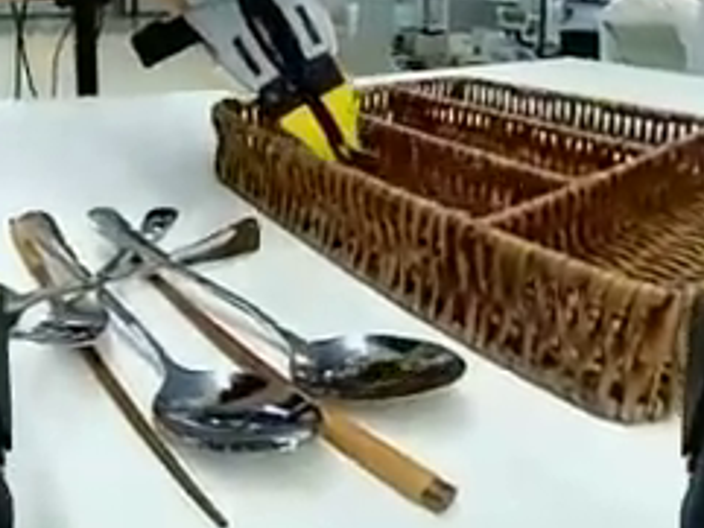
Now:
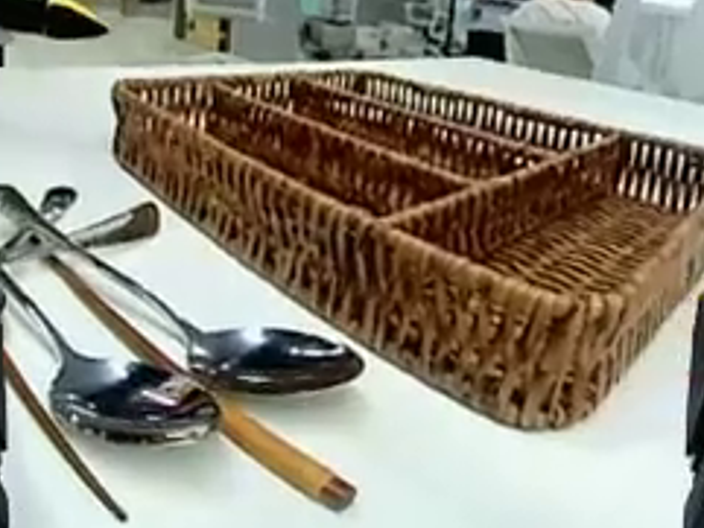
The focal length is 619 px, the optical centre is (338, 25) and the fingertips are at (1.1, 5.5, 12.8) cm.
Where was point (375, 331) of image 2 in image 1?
[477, 330]
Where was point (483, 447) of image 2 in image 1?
[583, 442]
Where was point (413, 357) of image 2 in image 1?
[514, 355]
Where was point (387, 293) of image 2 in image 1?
[487, 293]
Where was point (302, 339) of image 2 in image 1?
[404, 343]
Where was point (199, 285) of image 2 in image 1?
[302, 295]
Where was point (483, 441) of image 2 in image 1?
[584, 436]
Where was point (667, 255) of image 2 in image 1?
out of view
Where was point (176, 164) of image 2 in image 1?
[278, 179]
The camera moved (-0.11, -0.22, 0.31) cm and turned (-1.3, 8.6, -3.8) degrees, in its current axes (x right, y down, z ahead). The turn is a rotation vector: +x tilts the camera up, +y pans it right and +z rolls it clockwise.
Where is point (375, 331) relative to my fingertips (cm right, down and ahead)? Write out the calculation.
Same point in image 1: (477, 330)
Lens distortion: too large to triangulate
Depth by eye ≈ 21.5 cm
Right of the camera ≈ 1.4 cm
Down from the camera ≈ 11.7 cm
Offset = (right, down, depth) - fingertips = (1.4, 11.7, 21.5) - (1.1, 5.5, 12.8) = (0.3, 6.2, 8.7) cm
Is that point where the fingertips would close? no
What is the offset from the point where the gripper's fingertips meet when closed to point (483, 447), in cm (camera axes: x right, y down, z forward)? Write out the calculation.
Same point in image 1: (583, 442)
Lens distortion: too large to triangulate
Depth by eye ≈ 16.0 cm
Right of the camera ≈ 4.6 cm
Down from the camera ≈ 13.5 cm
Offset = (right, down, depth) - fingertips = (4.6, 13.5, 16.0) - (1.1, 5.5, 12.8) = (3.5, 8.0, 3.2) cm
Is that point where the fingertips would close? no
